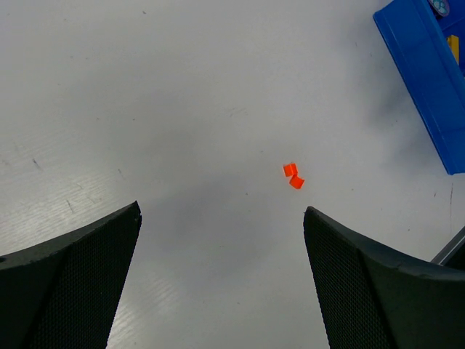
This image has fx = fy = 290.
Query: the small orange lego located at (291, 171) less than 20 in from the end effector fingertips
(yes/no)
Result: yes
